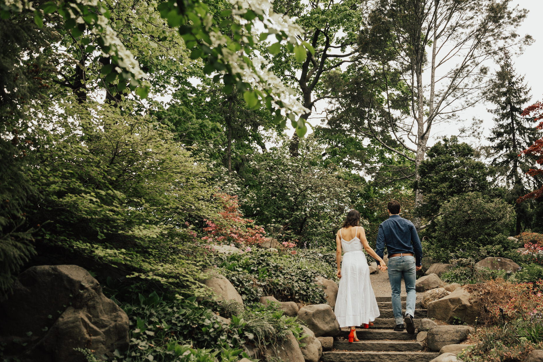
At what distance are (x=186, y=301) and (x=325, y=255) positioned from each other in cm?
714

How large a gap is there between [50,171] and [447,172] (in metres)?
11.3

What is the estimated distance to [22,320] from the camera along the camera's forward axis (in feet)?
11.0

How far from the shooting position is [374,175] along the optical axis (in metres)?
18.3

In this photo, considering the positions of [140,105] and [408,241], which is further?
[140,105]

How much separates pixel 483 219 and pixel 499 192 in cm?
191

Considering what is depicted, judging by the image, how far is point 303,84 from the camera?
797 inches

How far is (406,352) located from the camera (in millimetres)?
5414

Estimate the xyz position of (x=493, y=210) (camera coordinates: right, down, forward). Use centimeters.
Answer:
(592, 78, 942)

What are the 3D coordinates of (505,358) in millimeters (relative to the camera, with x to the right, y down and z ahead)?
(2728, 2075, 4142)

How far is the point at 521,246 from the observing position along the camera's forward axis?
35.2ft

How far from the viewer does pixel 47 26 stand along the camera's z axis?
12.6ft

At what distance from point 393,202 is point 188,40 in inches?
195

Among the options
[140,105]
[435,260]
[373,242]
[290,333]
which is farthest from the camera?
[373,242]

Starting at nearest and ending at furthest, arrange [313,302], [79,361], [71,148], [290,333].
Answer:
[79,361], [71,148], [290,333], [313,302]

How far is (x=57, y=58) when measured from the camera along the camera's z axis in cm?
416

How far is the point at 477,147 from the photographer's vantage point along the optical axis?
17.7 m

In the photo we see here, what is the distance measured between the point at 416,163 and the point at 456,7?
6741mm

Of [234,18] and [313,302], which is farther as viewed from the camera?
[313,302]

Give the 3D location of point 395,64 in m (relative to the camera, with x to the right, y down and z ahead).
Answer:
(5.95, -5.58, 16.81)

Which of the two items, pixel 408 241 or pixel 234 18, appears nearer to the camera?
pixel 234 18

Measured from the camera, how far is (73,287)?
3463 mm

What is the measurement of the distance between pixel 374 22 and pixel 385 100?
769 cm
